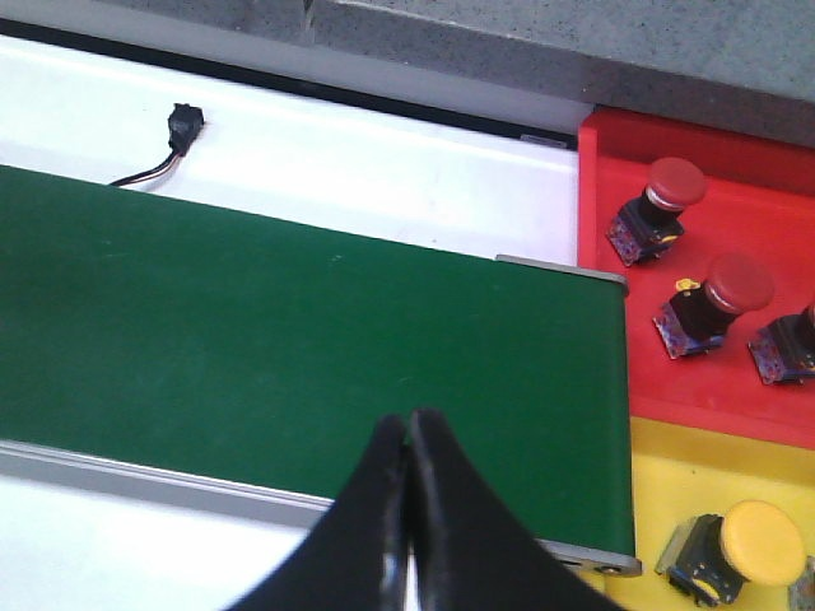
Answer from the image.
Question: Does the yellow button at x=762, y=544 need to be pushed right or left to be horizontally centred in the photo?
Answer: left

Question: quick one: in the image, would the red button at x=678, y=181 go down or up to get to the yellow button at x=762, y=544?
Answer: down

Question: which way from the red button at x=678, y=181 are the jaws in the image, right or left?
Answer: left

